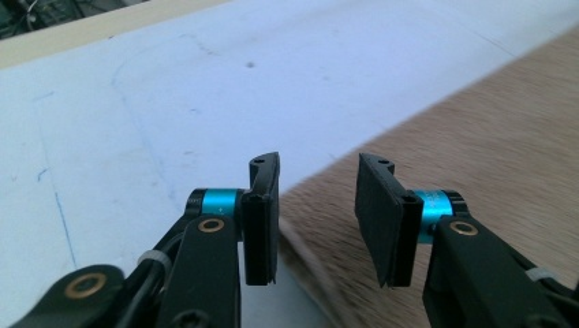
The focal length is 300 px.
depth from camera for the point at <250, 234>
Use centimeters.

7.8cm

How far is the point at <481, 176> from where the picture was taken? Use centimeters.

17.2cm

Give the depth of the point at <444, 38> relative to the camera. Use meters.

0.254m

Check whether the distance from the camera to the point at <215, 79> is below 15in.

yes

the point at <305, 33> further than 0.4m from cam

no

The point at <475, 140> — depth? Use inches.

7.4in

